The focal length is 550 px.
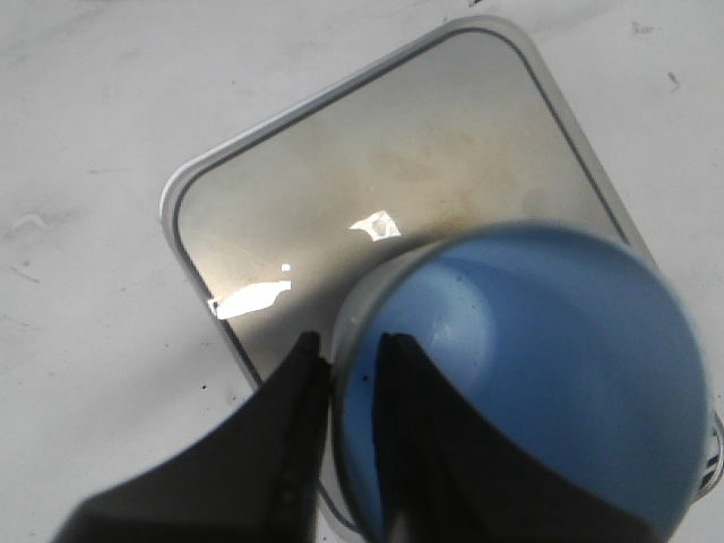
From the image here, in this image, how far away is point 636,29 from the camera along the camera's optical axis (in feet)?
0.778

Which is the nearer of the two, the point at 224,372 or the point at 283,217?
the point at 283,217

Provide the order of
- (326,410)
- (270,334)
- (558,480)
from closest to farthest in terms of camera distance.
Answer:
(558,480)
(326,410)
(270,334)

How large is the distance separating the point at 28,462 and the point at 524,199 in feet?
0.686

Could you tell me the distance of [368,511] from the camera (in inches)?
4.89

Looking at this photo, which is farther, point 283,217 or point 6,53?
point 6,53

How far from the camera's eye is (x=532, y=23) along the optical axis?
0.233 metres

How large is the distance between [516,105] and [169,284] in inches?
5.77

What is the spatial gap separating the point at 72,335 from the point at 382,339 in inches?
5.67

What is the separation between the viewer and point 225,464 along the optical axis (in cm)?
7.0

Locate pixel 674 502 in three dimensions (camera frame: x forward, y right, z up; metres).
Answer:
(0.143, 0.080, -0.066)

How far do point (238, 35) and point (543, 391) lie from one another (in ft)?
0.573

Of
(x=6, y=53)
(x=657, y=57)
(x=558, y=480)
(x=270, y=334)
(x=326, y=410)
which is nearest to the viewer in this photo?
(x=558, y=480)

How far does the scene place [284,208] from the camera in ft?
0.605

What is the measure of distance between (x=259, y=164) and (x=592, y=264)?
111 millimetres

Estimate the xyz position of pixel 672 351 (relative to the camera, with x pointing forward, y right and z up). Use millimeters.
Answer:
(158, 87, -30)

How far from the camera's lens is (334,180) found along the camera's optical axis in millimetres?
186

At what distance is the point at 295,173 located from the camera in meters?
0.185

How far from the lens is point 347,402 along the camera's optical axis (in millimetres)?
168

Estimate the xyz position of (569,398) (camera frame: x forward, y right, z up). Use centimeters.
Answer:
(16.7, 6.2, -4.6)

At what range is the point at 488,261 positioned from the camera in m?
0.185

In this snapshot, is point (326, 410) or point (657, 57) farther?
point (657, 57)

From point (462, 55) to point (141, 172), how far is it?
0.129 meters
